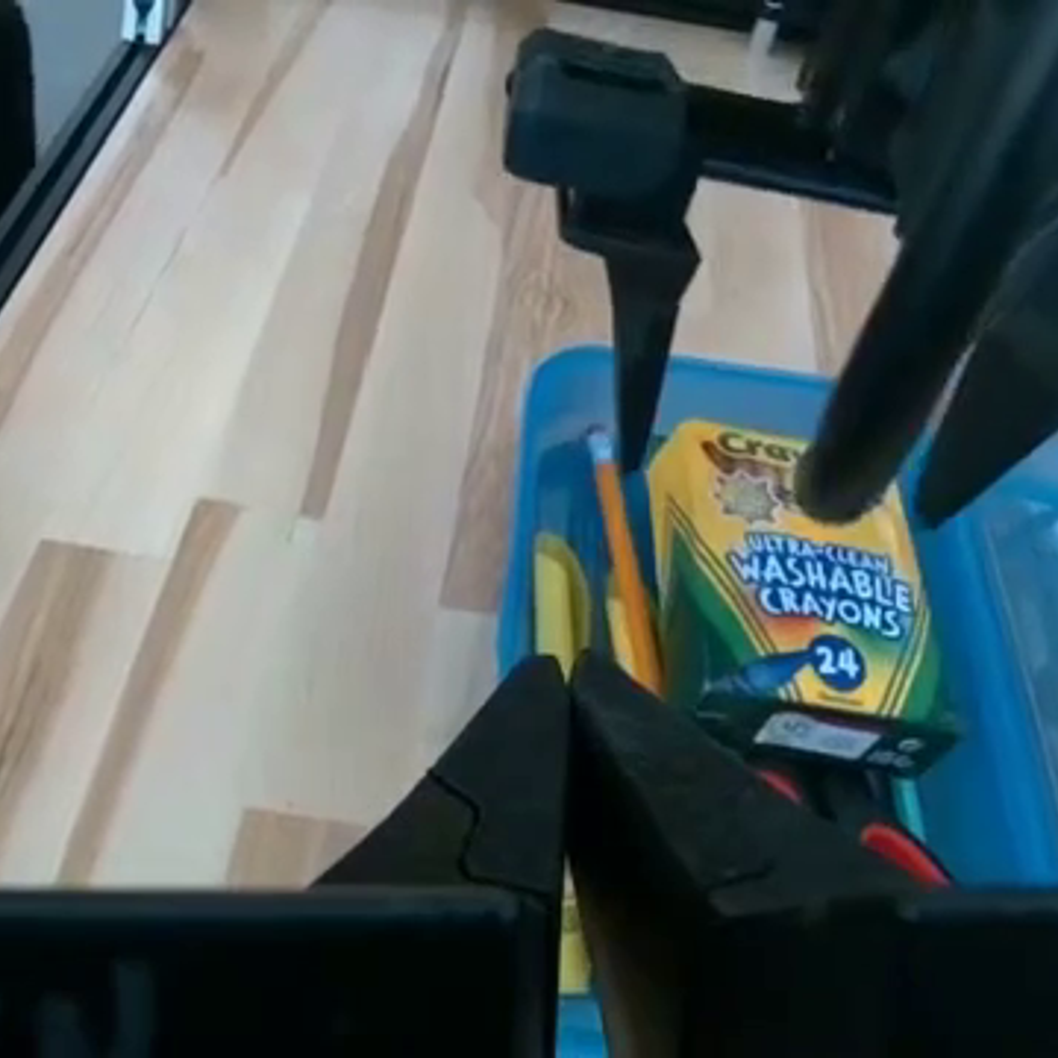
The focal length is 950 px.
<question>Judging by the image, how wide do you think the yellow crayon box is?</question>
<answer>7.3 centimetres</answer>
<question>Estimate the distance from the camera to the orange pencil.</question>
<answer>28.8 centimetres</answer>
